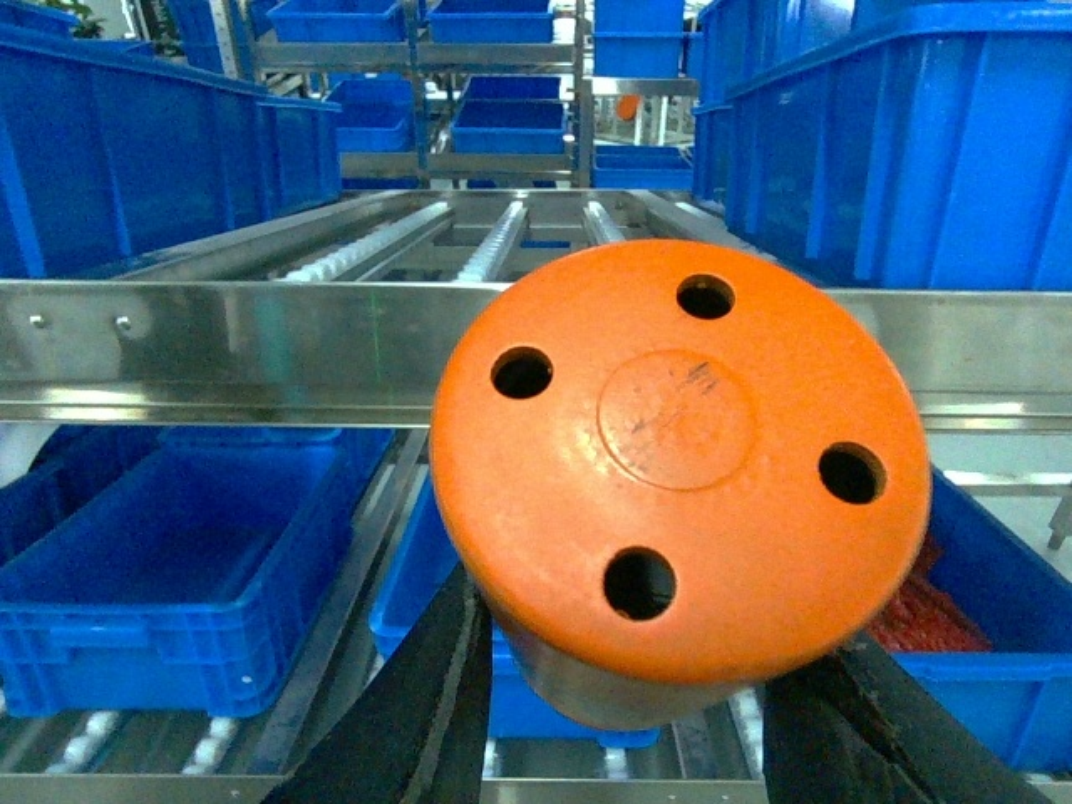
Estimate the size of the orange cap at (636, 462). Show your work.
Physical span ≈ 4.8 cm
Endpoints: (432, 462), (927, 462)
Apparent span = 927 − 432 = 495 px
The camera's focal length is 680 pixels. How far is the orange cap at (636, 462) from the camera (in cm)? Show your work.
Depth = focal length × physical span / apparent span = 680 × 4.8 / 495 = 6.6 cm
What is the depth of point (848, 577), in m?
0.062
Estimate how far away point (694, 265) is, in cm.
7.1
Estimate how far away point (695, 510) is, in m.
0.063
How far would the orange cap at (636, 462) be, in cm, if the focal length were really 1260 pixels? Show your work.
Depth = focal length × physical span / apparent span = 1260 × 4.8 / 495 = 12.2 cm
